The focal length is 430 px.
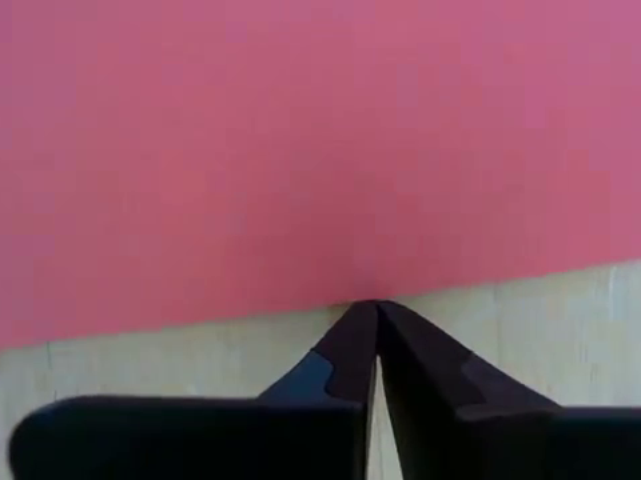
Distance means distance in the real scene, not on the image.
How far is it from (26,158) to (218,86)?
4.7 cm

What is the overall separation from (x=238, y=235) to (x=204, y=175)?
0.052ft

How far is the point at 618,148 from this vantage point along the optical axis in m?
0.107

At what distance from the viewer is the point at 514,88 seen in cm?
10.5

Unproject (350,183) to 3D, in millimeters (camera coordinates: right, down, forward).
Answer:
(7, -14, 104)

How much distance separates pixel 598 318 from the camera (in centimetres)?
11.1

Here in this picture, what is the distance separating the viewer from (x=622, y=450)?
0.109ft

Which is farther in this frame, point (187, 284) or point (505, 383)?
point (187, 284)

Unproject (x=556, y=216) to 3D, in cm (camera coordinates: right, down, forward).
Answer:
(6.0, -0.6, 10.7)

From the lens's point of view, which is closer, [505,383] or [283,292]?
[505,383]

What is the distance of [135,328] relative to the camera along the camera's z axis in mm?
105

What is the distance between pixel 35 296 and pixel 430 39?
11.2 centimetres

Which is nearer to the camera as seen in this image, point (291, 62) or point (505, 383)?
point (505, 383)

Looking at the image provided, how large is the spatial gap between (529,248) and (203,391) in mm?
89

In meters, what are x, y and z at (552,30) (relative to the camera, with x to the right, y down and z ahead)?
(0.058, -0.053, 0.105)

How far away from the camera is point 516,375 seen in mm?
110

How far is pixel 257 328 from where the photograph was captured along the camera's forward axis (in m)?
0.106

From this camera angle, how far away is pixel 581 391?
0.369 ft

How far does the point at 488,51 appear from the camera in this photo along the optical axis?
10.4cm

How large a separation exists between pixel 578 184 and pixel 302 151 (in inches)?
2.76
